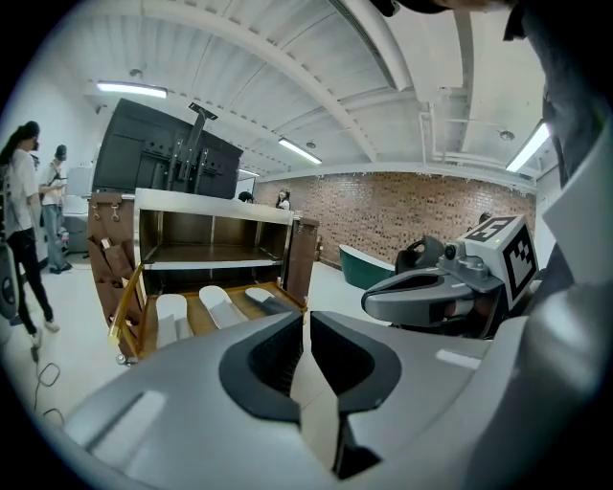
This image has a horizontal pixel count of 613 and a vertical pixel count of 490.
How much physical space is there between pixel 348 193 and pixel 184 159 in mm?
3391

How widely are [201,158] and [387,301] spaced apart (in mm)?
1309

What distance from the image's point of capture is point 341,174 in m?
3.61

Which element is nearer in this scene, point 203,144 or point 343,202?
point 203,144

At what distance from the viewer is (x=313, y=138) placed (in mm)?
2857

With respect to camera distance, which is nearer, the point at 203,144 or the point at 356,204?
the point at 203,144

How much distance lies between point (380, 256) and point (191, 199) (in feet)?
10.58

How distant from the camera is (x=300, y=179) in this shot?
462.1 centimetres

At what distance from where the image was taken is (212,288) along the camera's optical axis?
576 millimetres

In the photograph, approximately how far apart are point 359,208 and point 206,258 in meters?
3.29

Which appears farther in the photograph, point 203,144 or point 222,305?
point 203,144

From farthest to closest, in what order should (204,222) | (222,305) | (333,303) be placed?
(333,303)
(204,222)
(222,305)

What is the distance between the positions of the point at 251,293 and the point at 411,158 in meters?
3.91

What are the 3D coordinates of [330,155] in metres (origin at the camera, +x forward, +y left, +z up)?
(3.493, -0.638, 2.384)

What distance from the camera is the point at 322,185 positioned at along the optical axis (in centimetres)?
403.0

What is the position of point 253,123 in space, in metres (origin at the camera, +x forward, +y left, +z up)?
(2.420, 1.130, 2.539)

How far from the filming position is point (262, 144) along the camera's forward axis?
3376 mm

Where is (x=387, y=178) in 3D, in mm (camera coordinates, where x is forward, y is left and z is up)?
(2831, -1795, 1475)

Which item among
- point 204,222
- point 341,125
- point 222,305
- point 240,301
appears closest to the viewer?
point 222,305

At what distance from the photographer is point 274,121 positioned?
7.772 ft

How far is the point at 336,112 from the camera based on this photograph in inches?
71.54

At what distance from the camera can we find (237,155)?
4.094 feet

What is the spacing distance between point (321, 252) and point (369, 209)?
5.503 ft
